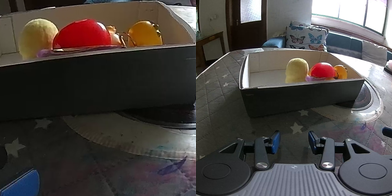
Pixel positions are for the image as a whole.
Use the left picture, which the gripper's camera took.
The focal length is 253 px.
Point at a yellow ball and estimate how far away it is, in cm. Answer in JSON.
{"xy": [37, 36], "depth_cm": 24.7}
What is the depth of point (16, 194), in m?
0.10
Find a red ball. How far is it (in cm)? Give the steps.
Position in the image: (83, 35)
Edges: (56, 35), (108, 32)
Size in pixels = √((108 - 56)² + (35 - 32)²) = 52 px
Physical size ≈ 5.2 cm
Distance from the camera = focal length · physical size / size in pixels = 253 · 5.2 / 52 = 25.3 cm
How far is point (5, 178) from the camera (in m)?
0.20
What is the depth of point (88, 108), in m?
0.26
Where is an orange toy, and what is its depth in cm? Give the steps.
Position in the image: (144, 33)
Edges: (127, 34), (160, 33)
Size in pixels = √((160 - 127)² + (34 - 33)²) = 33 px
Physical size ≈ 3.6 cm
Distance from the camera = focal length · physical size / size in pixels = 253 · 3.6 / 33 = 27.6 cm
